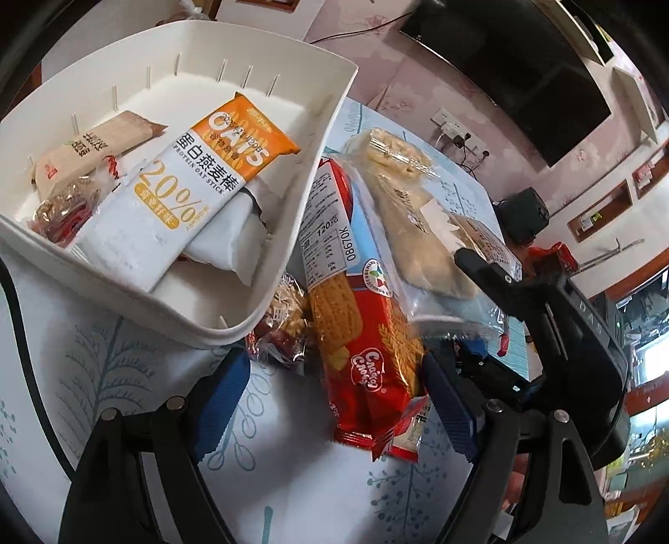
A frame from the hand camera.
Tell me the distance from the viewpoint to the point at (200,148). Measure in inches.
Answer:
4 in from the camera.
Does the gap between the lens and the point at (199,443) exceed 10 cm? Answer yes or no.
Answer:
no
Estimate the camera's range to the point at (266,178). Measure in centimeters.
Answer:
The point at (266,178) sits about 19 cm away.
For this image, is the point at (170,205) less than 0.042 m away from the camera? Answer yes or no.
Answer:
no
